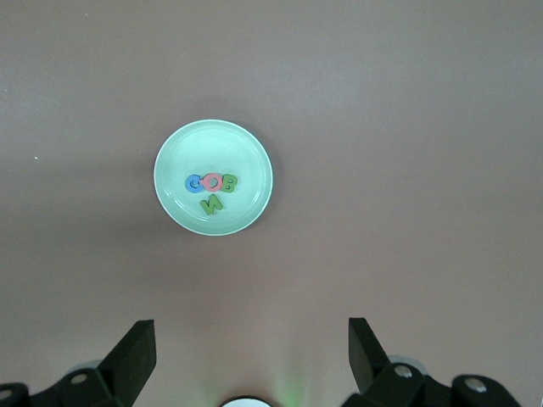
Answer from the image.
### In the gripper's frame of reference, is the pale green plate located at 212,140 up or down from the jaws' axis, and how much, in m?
The gripper should go 0.122m up.

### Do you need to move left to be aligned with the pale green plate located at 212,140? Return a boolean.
True

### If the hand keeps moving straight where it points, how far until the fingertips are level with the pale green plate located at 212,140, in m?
0.407m along the approach axis.

